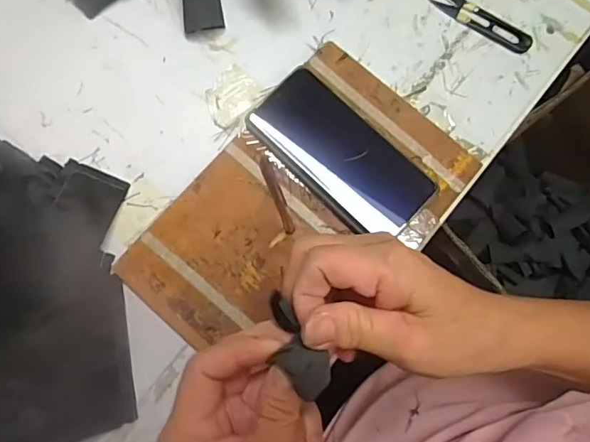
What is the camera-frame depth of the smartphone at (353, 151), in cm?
41.9
